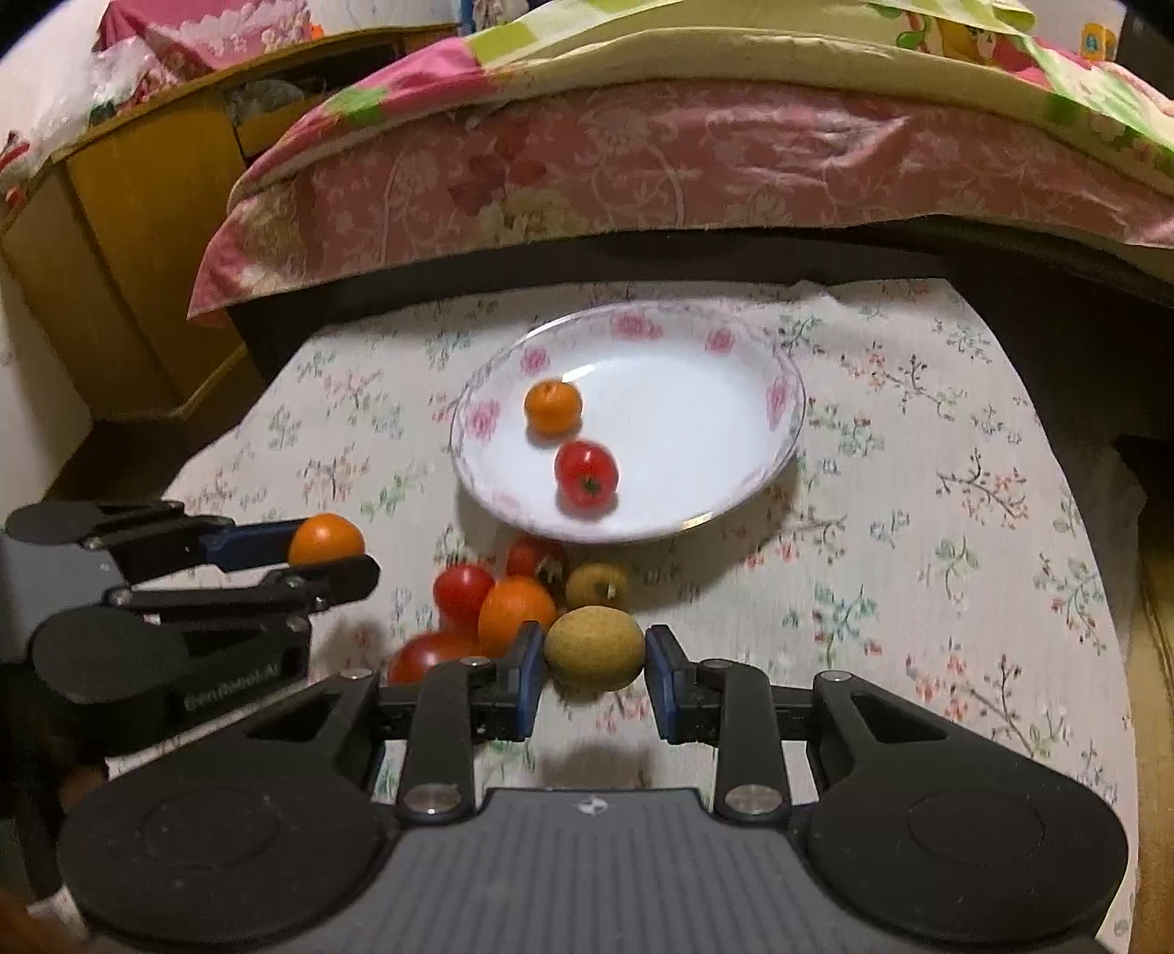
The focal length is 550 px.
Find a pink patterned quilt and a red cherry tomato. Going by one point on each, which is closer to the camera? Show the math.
Pink patterned quilt: pixel (682, 153), depth ≈ 32.0 cm
Red cherry tomato: pixel (585, 468), depth ≈ 24.7 cm
Compare the depths: 24.7 < 32.0
Closer: red cherry tomato
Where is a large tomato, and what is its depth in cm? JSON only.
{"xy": [430, 643], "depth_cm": 19.5}
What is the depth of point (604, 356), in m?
0.33
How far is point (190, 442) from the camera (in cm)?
76.0
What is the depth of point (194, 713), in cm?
9.5
